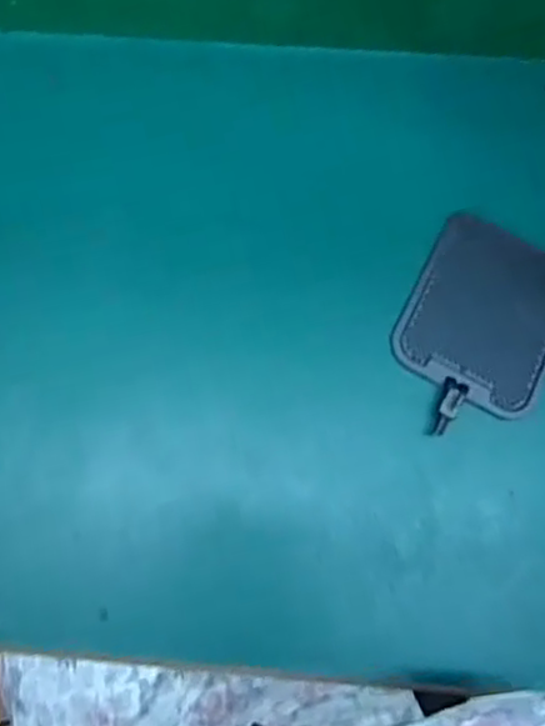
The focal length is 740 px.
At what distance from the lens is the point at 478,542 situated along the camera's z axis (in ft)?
1.311

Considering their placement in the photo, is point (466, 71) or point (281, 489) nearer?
point (281, 489)

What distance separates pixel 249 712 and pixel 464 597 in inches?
5.10

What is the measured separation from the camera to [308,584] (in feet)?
1.309

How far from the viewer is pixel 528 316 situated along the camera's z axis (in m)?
0.428

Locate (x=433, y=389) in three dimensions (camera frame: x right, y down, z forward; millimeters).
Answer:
(83, 10, 408)

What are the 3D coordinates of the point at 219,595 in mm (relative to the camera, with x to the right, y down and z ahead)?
(-28, 111, 395)

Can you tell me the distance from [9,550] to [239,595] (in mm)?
115

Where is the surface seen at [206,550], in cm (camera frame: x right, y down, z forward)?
(-3.4, 9.0, 39.7)

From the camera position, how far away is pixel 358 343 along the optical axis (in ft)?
1.381

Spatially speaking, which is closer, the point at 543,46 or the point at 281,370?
the point at 281,370

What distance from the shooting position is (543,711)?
26.9 centimetres

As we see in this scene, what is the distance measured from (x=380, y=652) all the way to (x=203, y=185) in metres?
0.262

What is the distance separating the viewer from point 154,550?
39.4 cm

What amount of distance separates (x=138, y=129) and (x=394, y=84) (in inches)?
6.47

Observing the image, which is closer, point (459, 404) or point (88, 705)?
point (459, 404)

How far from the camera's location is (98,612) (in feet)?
1.253

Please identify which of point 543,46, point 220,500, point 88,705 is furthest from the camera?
point 543,46

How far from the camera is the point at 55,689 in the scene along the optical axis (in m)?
0.463

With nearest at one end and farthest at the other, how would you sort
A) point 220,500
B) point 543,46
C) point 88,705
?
point 220,500 < point 88,705 < point 543,46

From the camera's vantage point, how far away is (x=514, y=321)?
427 mm

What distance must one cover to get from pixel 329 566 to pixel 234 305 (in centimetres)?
14.3

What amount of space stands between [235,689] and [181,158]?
0.309 meters
